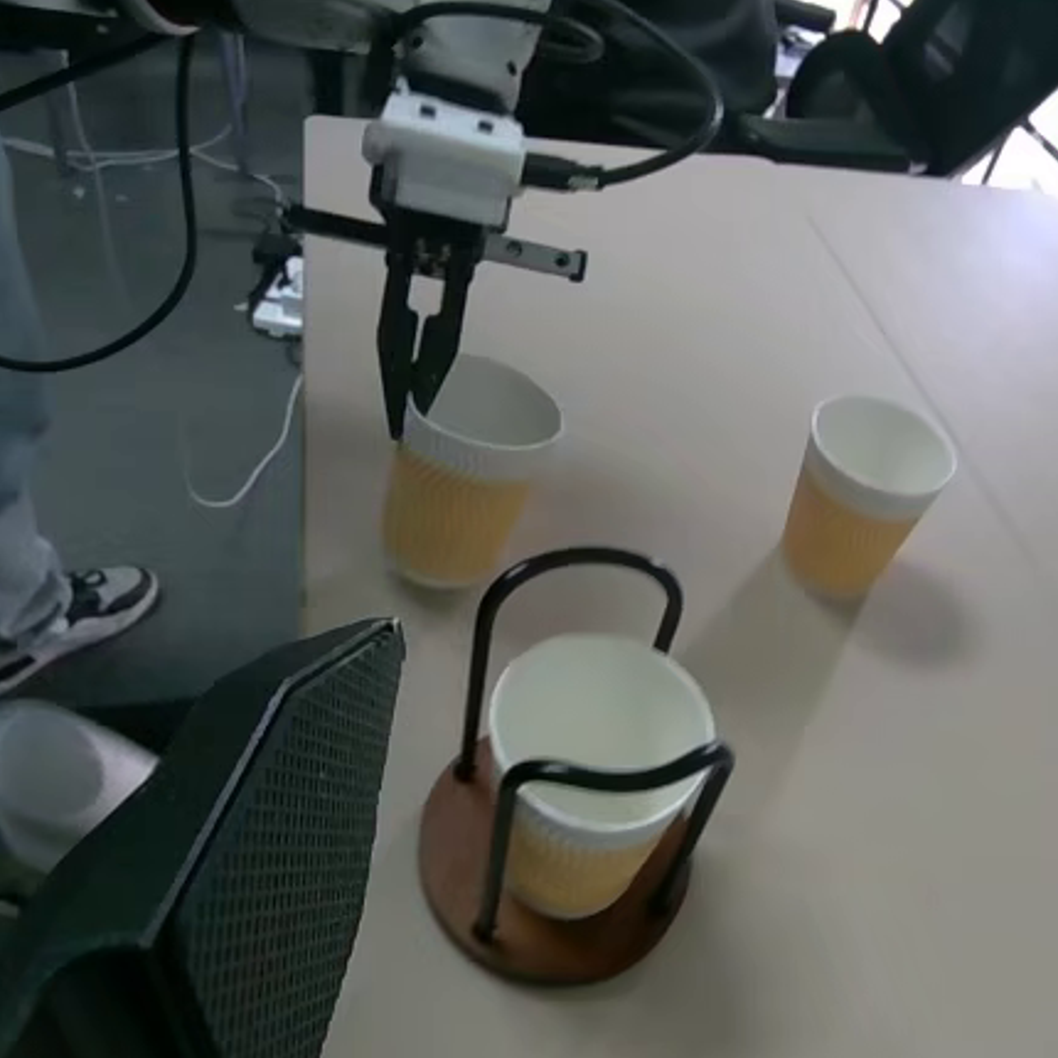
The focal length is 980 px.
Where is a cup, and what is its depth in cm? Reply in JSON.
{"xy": [847, 517], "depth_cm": 45.7}
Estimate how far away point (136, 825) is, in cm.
6.5
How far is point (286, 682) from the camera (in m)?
0.080
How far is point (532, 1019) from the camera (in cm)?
33.5
